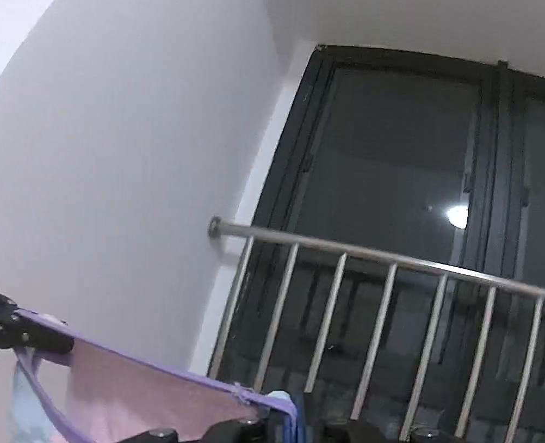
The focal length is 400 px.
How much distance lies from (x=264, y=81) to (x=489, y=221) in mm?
866

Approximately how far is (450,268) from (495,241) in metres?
0.209

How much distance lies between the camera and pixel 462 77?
1317 millimetres

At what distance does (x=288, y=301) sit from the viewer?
112.5 cm

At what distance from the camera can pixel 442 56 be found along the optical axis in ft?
4.526

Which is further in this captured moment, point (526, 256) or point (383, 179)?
point (383, 179)

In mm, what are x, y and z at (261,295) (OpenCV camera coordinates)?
(-31, 214, 1167)

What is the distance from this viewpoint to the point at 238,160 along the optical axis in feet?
4.186

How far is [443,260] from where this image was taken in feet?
3.522

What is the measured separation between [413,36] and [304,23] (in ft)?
1.404

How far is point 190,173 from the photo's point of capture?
3.532 ft

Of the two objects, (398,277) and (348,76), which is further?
(348,76)

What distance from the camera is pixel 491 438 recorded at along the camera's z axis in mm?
785

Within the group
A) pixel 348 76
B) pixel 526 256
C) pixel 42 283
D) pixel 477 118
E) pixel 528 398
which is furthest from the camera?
pixel 348 76

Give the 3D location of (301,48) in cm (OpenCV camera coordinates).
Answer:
(10.9, -72.0, 156.6)

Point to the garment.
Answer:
(141,392)

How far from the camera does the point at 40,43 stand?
1.947 feet

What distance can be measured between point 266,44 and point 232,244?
0.704m
